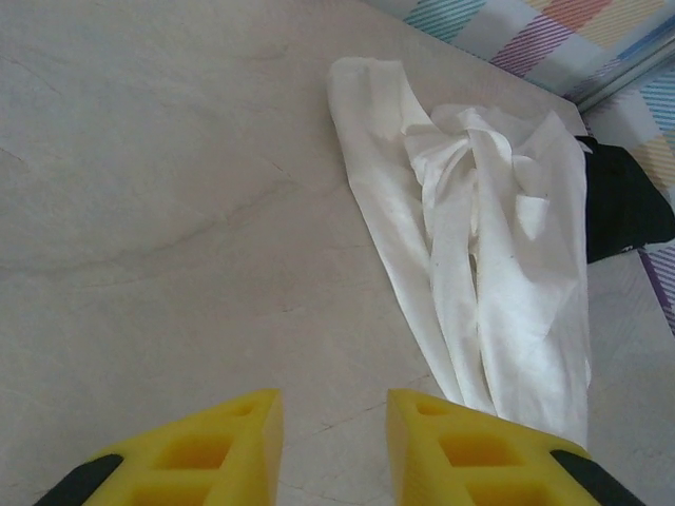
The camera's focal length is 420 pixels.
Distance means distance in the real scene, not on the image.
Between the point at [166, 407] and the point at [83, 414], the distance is 3.8 centimetres.
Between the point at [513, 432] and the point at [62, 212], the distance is 24.9 centimetres.
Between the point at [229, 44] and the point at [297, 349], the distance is 25.8 centimetres.
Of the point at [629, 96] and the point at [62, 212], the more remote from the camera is the point at [629, 96].
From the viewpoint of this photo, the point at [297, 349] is 27.3 centimetres away.
